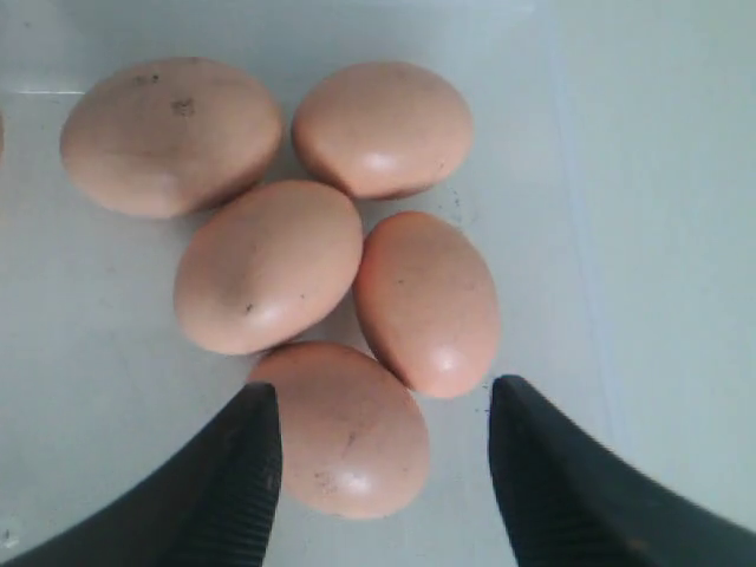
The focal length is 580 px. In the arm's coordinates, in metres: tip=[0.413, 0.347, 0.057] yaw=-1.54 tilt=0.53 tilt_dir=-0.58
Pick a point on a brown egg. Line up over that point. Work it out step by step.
Brown egg: pixel (382, 130)
Where the gripper would land: (339, 397)
Gap right in the picture ≈ 0.012 m
Gap up in the picture ≈ 0.073 m
Picture right, in the arm's axes = (cos(yaw), sin(yaw)) = (cos(-1.54), sin(-1.54)) = (0.031, -1.000)
Picture up, in the arm's axes = (-sin(yaw), cos(yaw)) = (1.000, 0.031)
Move = gap right × picture right + gap up × picture up = 0.012 × (0.031, -1.000) + 0.073 × (1.000, 0.031) = (0.073, -0.010) m
New position = tip + move = (0.413, 0.347) + (0.073, -0.010) = (0.486, 0.337) m
Distance to move = √(0.073² + (-0.010)²) = 0.074 m
Lined up already (within 0.02 m)? 0.074 ≥ 0.02, so no
